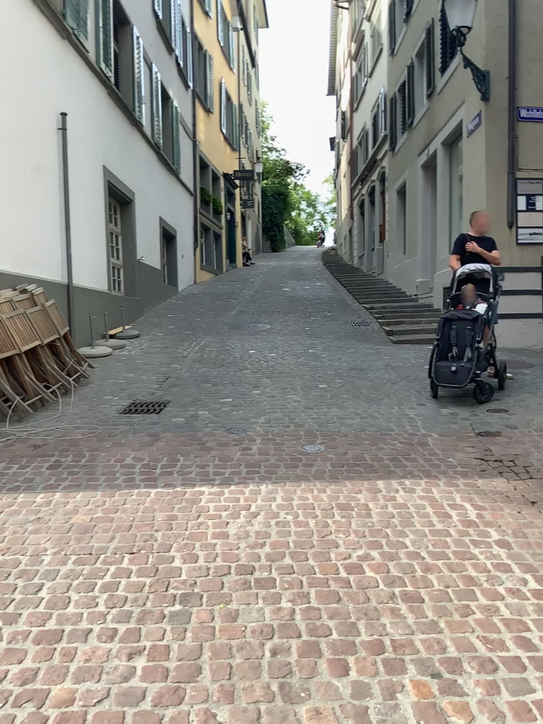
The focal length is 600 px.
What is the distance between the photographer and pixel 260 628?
7.50 ft

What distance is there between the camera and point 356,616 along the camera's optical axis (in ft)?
7.74

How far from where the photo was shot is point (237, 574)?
266 cm

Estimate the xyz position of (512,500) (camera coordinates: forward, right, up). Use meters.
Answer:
(3.44, 1.38, -0.84)

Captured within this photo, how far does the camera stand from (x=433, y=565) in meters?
2.74

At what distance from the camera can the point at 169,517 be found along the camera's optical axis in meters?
3.20

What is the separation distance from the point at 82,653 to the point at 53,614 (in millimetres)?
293

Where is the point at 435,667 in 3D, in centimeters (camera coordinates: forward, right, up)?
(207, 57, -108)

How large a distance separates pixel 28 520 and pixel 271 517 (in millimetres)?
1279

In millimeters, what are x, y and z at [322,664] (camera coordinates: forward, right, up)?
(2086, 180, -1075)

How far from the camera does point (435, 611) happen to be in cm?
240

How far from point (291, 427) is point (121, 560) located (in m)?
2.19

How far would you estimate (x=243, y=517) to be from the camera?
3207 mm

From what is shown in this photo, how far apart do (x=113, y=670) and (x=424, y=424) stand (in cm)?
338

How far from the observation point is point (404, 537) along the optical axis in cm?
300

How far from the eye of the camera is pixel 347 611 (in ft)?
7.86
